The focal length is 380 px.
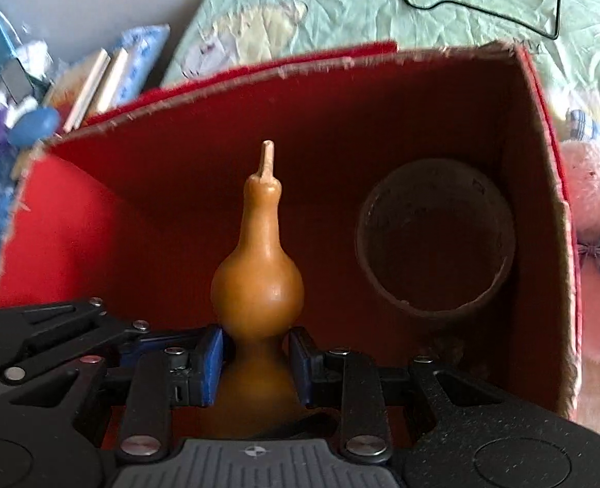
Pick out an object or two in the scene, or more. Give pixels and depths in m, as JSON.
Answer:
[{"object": "open red box", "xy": [163, 194], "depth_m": 0.288}, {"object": "dark round pot", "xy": [436, 256], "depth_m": 0.225}, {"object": "brown gourd", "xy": [257, 285], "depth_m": 0.129}]

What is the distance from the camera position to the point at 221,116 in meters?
0.187

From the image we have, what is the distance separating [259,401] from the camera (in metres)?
0.122

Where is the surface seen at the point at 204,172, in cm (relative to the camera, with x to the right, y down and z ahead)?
(-6.2, -4.8, 24.6)

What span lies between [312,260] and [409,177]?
0.094 metres

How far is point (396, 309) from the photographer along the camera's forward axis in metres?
0.178

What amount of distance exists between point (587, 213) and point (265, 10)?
1.319 ft

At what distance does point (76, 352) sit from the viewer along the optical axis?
0.122m

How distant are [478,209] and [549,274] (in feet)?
0.330

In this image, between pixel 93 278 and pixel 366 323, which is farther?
pixel 93 278

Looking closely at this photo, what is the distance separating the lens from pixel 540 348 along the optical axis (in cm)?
11.0

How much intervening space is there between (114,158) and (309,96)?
0.148 metres

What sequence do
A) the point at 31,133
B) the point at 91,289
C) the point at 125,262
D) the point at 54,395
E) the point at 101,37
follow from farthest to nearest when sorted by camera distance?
the point at 101,37, the point at 31,133, the point at 125,262, the point at 91,289, the point at 54,395

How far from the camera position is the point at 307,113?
17.9 cm

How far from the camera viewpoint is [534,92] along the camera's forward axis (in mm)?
109

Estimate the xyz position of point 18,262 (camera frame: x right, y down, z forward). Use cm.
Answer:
(-18.7, 1.3, 20.8)

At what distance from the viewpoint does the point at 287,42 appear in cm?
35.9

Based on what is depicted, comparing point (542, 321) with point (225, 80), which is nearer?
point (542, 321)
